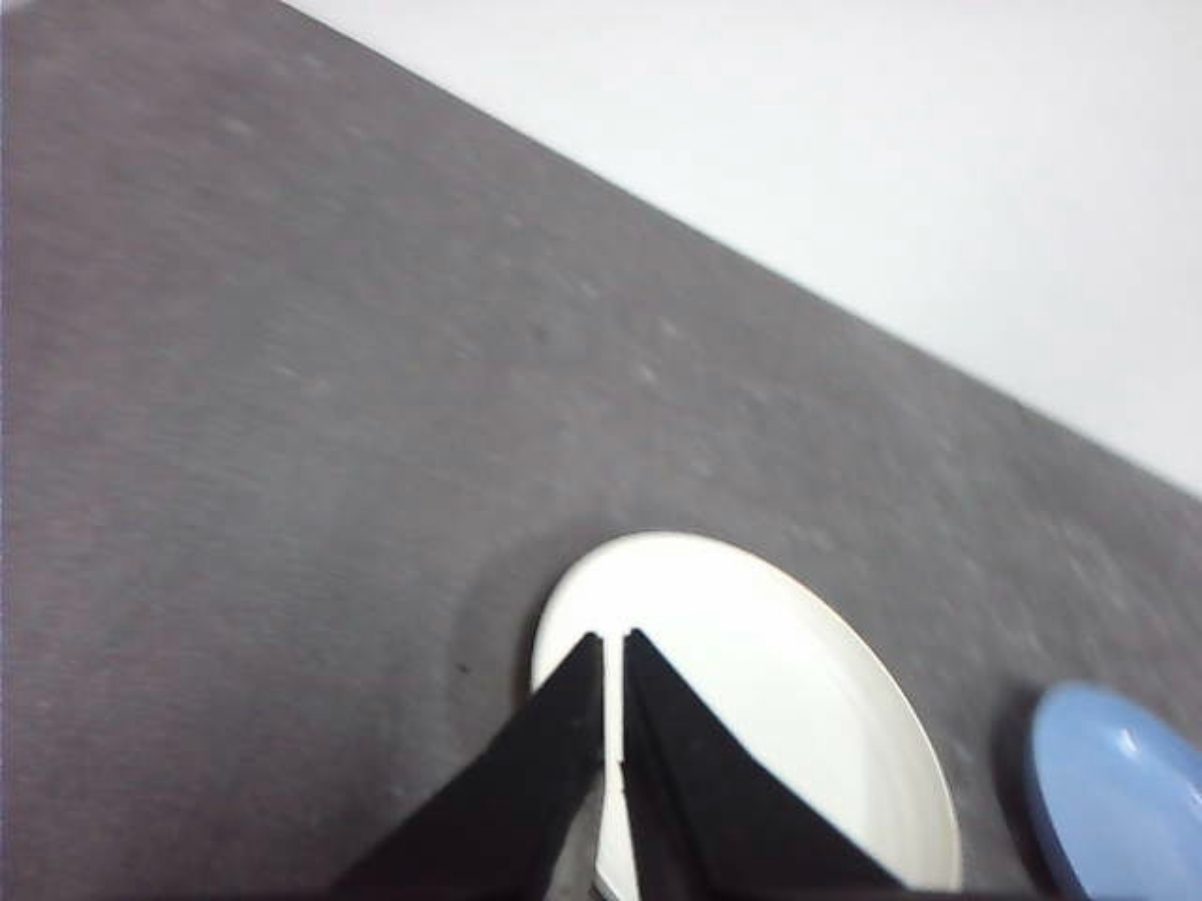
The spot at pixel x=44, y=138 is 0.000 meters above the table.
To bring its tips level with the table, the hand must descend 0.183 meters.
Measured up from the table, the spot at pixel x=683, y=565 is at 0.019 meters.
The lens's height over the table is 0.273 meters.
